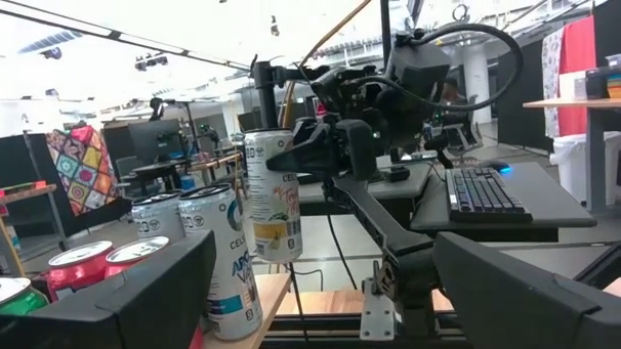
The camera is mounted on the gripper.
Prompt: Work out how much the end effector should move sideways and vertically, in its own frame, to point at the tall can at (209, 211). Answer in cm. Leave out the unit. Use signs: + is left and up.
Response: [+9.3, -7.3]

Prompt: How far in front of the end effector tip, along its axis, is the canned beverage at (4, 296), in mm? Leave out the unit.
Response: 101

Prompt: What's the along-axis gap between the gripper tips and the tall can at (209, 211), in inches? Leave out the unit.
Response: 7.5

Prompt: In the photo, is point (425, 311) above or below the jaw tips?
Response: below

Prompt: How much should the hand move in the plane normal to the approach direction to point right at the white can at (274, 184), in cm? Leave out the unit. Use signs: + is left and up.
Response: [+3.6, -6.9]

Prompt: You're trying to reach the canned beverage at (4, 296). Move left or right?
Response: left

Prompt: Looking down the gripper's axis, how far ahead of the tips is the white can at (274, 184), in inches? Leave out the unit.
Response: 10.0

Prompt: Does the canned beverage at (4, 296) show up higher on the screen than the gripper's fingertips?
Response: no

